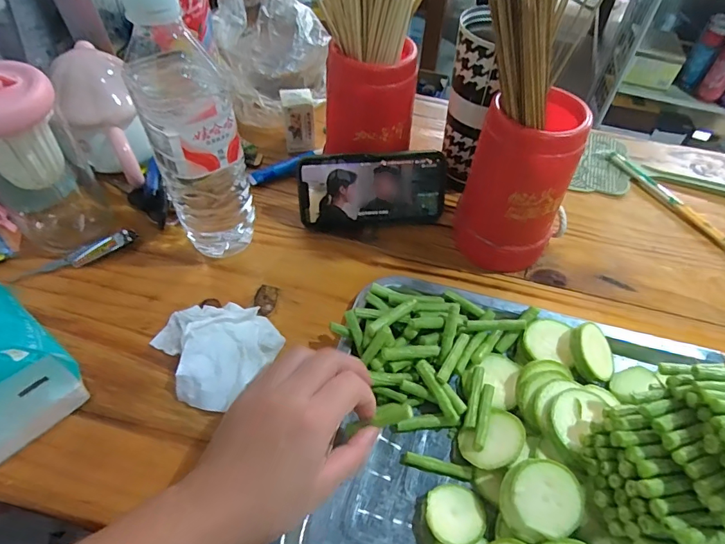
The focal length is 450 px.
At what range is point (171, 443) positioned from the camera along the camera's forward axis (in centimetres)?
32.9

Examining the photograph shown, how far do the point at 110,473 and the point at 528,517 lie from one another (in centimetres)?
28.4

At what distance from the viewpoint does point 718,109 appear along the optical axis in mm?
1251

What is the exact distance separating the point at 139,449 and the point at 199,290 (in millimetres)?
146

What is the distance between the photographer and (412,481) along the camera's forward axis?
315 mm

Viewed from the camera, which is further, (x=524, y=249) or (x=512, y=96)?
(x=524, y=249)

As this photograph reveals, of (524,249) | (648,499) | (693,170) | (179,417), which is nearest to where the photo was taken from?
(648,499)

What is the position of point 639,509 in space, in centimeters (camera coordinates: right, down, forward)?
(15.9, 13.6, 24.7)

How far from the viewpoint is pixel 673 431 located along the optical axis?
9.88 inches

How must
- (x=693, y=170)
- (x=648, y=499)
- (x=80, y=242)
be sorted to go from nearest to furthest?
(x=648, y=499)
(x=80, y=242)
(x=693, y=170)

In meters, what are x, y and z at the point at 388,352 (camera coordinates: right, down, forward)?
(0.021, 0.063, 0.348)

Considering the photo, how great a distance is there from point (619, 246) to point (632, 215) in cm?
6.0

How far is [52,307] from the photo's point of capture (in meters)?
0.402

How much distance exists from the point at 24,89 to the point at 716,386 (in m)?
0.503

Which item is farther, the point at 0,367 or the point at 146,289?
the point at 146,289

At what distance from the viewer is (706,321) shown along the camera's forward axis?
0.410 metres

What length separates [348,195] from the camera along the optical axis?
44.6 centimetres

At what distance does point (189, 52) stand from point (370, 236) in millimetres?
231

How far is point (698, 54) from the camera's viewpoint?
122.8 cm

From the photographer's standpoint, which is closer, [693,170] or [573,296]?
[573,296]

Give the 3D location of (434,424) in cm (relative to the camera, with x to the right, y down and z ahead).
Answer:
(5.6, 11.6, 33.7)

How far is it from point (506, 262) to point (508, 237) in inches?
1.27

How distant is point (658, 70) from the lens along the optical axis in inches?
47.81
